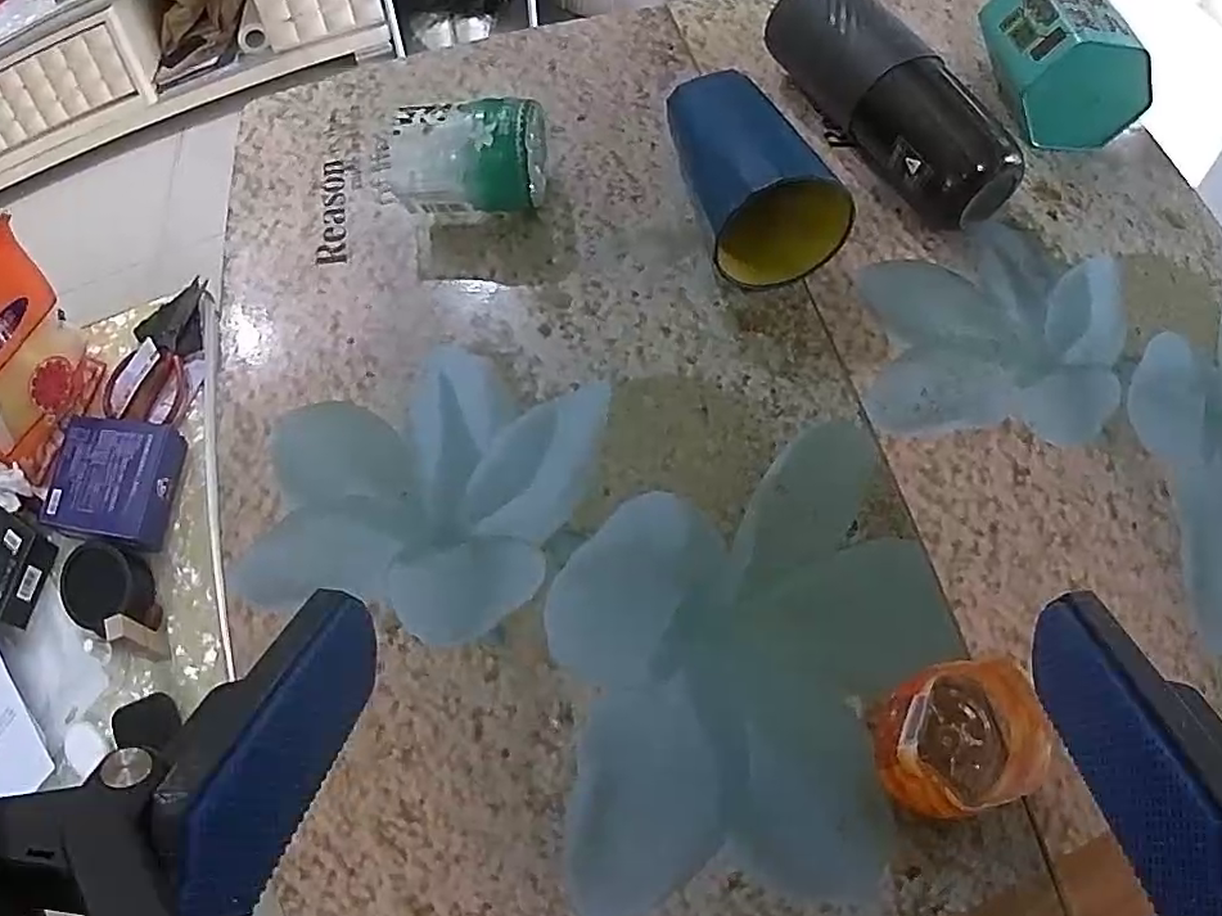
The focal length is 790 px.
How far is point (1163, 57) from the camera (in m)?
1.939
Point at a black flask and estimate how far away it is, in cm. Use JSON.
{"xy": [894, 118], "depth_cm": 42.6}
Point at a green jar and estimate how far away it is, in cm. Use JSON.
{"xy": [473, 154], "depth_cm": 39.1}
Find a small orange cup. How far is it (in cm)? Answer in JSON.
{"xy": [961, 735], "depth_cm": 25.8}
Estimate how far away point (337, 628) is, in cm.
9.4
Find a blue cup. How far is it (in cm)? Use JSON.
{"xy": [756, 189], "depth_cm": 36.3}
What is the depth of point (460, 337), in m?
0.399
